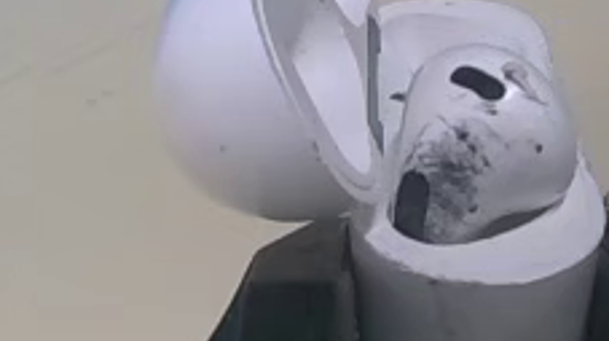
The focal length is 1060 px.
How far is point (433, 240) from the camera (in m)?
0.078
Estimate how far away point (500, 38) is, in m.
0.088
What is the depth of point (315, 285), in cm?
7.6
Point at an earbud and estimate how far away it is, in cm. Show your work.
Pixel: (484, 149)
Edges: (395, 144), (575, 144)
Span in the image = 575 - 395 = 180 px
Physical span: about 1.4 cm
Distance = focal length * physical span / span in the image = 1060 * 1.4 / 180 = 8.2 cm
